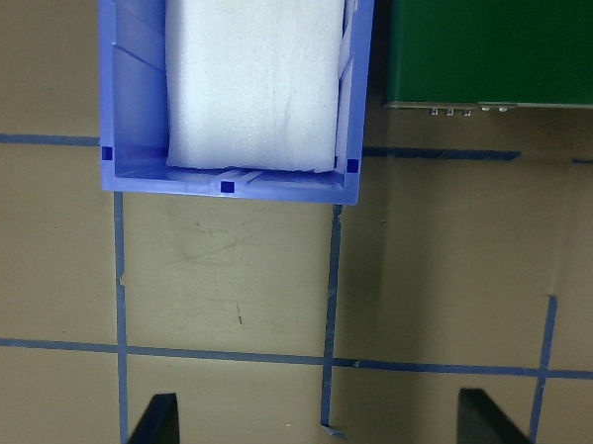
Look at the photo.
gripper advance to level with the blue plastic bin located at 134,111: 24.0 cm
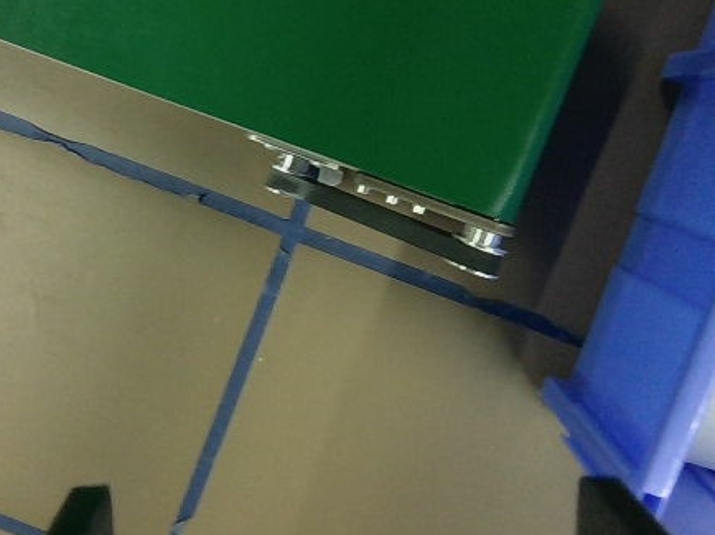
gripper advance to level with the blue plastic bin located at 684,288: 18.1 cm
